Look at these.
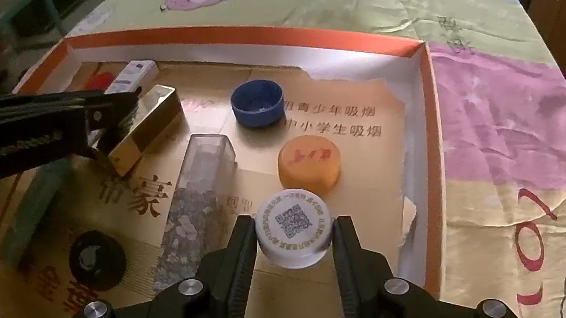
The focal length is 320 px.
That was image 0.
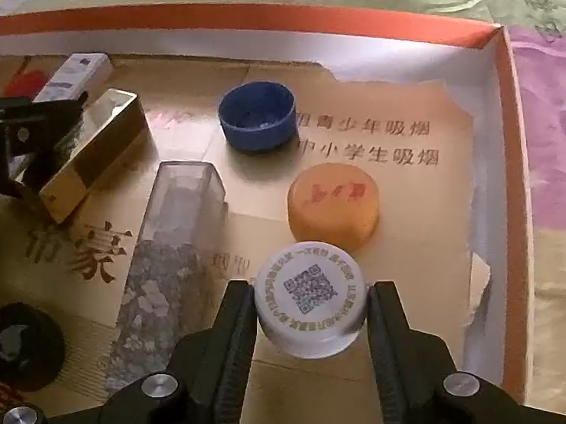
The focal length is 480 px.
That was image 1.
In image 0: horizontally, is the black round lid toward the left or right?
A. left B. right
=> A
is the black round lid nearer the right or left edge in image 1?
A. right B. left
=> B
